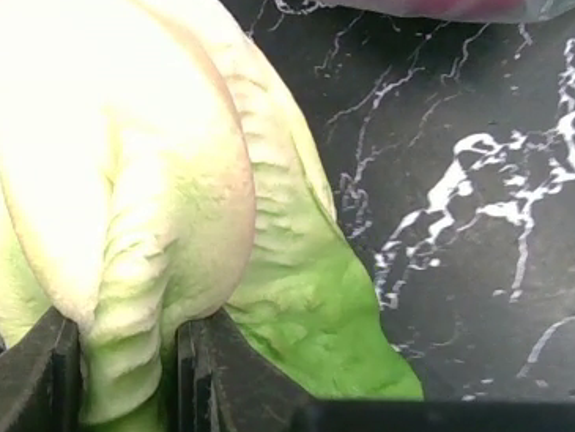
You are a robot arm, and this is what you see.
> the depth at the point at (254, 106)?
roughly 13.3 centimetres
> How far does the point at (68, 119) lie from the point of view of this shot?
roughly 11.3 centimetres
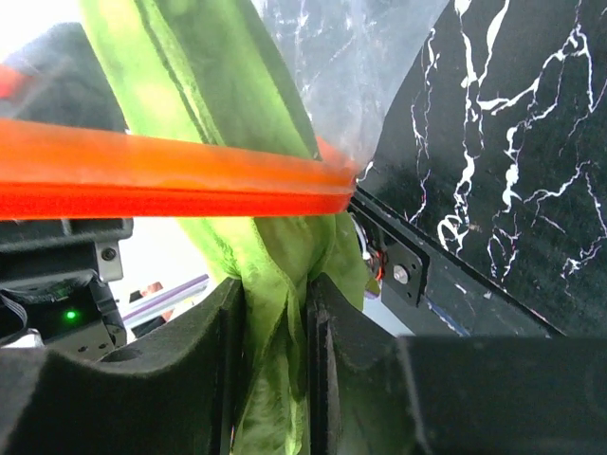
> the depth at the point at (488, 303)?
roughly 32.4 centimetres
> How far does the point at (540, 295) lie from the point of view of this shot?
roughly 27.6 centimetres
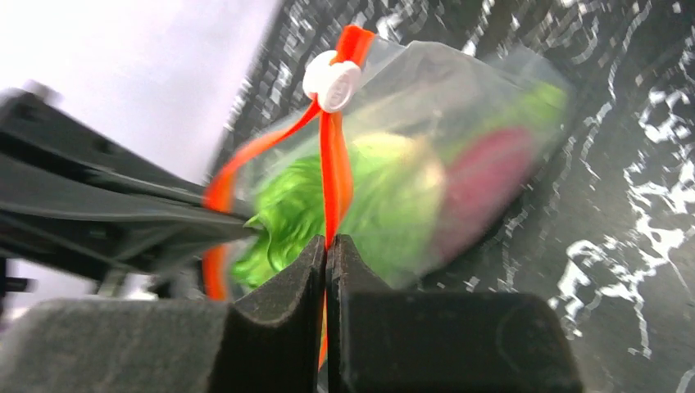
> the depth at the point at (582, 182)?
roughly 30.1 centimetres
> How far does the point at (601, 120) lie from the point of view of this shot?
roughly 29.9 centimetres
